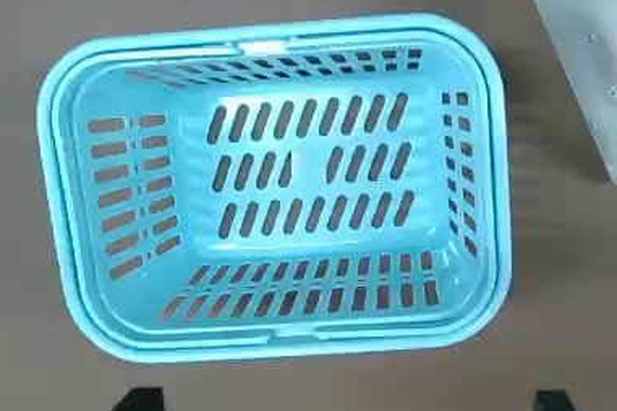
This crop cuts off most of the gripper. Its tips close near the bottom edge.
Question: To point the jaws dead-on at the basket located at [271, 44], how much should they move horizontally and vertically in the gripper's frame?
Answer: Left 7.5 centimetres; up 11.9 centimetres.

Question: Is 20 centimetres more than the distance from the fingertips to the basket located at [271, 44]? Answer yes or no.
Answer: No.

